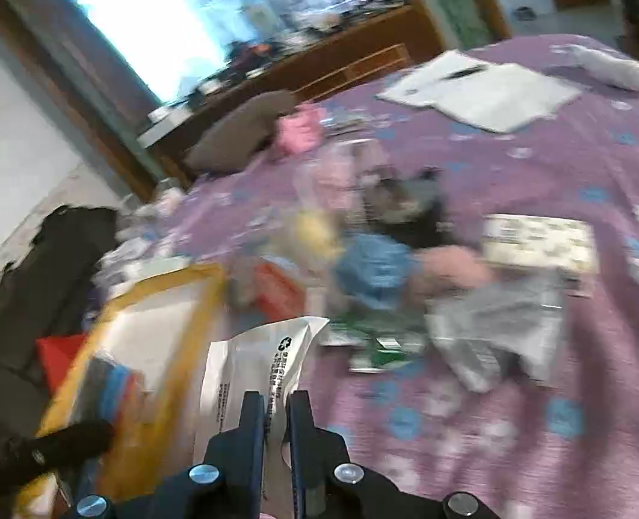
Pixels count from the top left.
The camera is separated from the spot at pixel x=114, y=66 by 132cm.
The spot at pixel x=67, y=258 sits 122cm from the camera.
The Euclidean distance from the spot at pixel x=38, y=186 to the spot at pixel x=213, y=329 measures 164cm.
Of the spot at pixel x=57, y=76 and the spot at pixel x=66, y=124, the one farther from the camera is the spot at pixel x=66, y=124.
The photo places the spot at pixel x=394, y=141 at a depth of 46cm.
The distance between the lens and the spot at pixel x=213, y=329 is 32cm.
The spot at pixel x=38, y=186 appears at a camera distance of 135cm.
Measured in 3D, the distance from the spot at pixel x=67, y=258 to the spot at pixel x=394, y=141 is 133cm.
